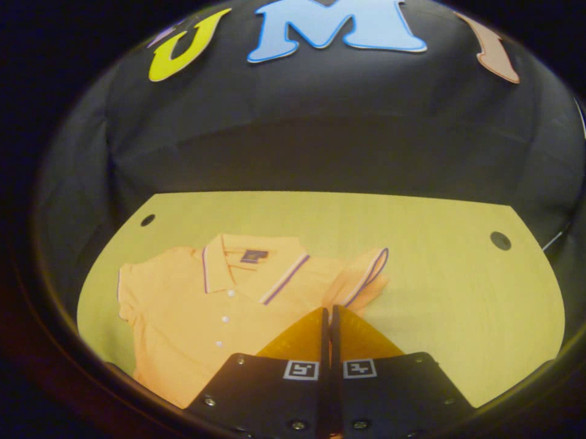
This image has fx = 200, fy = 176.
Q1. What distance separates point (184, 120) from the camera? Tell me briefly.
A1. The depth of point (184, 120) is 43.5 centimetres.

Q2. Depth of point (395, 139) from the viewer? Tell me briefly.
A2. The distance from the camera to point (395, 139) is 34.3 centimetres.

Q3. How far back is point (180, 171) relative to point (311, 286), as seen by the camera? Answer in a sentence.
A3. From the camera, point (180, 171) is more distant than point (311, 286) by 32.0 centimetres.

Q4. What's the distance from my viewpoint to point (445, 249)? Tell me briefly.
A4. Measured from the camera, point (445, 249) is 25.7 centimetres away.

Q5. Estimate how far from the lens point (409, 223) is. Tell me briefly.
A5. The camera depth at point (409, 223) is 33.0 centimetres.

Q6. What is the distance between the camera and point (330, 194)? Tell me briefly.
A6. Point (330, 194) lies at roughly 46.0 centimetres from the camera.

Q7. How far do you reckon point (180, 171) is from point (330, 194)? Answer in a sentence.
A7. The direct distance between point (180, 171) and point (330, 194) works out to 49.5 centimetres.

